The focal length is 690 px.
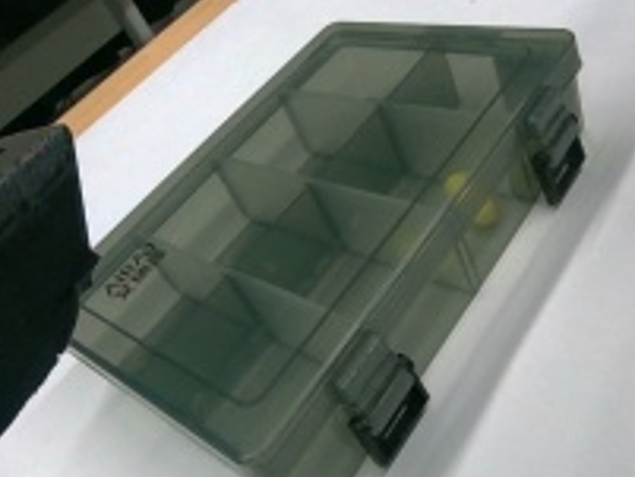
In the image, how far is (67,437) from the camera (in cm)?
28.0

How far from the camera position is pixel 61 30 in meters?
1.754

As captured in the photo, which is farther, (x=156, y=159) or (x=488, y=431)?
(x=156, y=159)

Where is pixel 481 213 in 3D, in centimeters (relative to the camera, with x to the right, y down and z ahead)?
(5.8, -0.9, 23.8)

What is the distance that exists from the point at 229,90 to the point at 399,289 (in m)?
0.271

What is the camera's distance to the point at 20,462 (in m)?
0.281

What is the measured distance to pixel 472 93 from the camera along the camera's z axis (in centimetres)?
28.0

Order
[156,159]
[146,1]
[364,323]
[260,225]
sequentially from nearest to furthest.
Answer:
[364,323] → [260,225] → [156,159] → [146,1]

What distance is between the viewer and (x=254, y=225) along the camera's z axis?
31.6 cm

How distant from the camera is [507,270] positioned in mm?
251

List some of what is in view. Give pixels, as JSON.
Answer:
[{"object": "clear grey compartment box", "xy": [336, 251]}]

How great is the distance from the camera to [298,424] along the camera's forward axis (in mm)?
188

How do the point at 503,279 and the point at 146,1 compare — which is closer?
the point at 503,279

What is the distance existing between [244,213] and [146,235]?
1.98 inches

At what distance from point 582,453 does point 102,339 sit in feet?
0.517

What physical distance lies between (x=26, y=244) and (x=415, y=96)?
0.771 feet

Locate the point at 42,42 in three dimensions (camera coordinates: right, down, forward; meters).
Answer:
(-0.697, -0.499, 1.725)

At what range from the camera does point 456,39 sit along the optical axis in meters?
0.288
